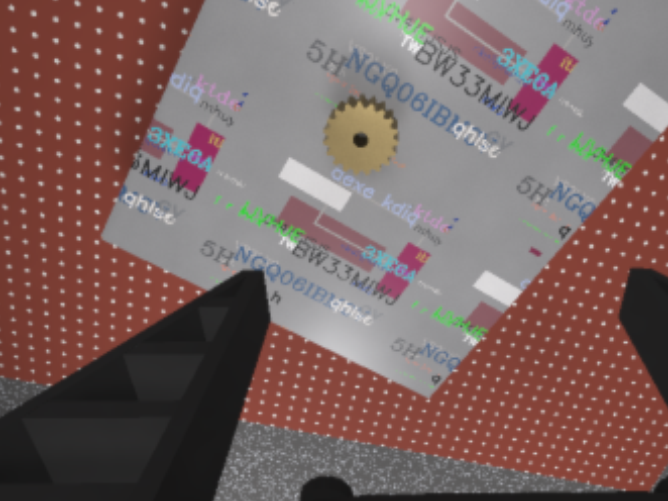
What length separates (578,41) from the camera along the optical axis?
0.16 meters

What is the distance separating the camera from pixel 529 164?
185mm

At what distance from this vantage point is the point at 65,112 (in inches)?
9.09

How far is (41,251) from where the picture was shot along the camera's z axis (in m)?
0.27

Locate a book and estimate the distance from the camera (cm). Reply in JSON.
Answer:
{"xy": [475, 57], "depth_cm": 16.9}

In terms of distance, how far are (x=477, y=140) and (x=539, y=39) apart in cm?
4.2

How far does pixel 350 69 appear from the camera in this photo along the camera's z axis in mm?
177

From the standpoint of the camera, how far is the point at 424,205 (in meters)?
0.20

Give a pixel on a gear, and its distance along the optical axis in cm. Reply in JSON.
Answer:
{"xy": [358, 146], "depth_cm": 17.8}

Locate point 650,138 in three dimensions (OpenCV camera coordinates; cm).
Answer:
(12.3, -4.3, 17.3)

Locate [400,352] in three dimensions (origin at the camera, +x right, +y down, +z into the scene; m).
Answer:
(0.034, 0.048, 0.238)

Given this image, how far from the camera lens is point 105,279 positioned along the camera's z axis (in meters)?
0.27

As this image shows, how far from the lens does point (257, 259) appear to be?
22.2 centimetres

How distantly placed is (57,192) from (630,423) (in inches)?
13.00
